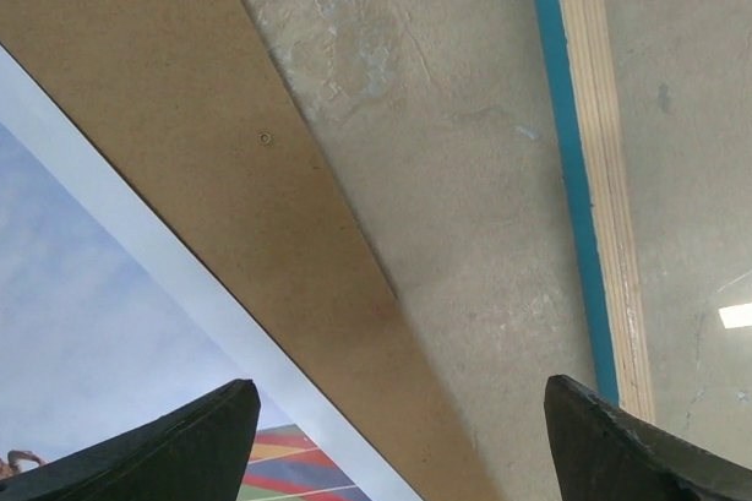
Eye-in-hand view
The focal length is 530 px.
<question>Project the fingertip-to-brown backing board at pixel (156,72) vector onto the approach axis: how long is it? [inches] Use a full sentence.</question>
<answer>In the gripper's forward direction, the gap from the tips to the brown backing board at pixel (156,72) measures 3.2 in.</answer>
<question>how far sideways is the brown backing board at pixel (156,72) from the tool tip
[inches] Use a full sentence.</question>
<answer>Laterally, the brown backing board at pixel (156,72) lies away from the gripper tips by 3.1 in left.</answer>
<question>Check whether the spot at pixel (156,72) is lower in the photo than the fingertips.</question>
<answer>No.</answer>
